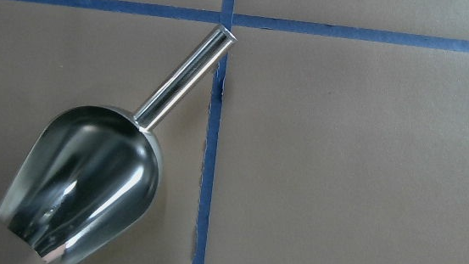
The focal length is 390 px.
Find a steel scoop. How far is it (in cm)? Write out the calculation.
Position in the image: (89, 176)
Edge pixels: (26, 242), (227, 31)
Size in the image = √((227 - 26)² + (242 - 31)²) = 291 px
Physical size ≈ 23.2 cm
Distance = focal length · physical size / size in the image = 390 · 23.2 / 291 = 31.1 cm
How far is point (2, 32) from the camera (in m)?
0.33
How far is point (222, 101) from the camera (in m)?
0.34
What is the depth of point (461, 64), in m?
0.34
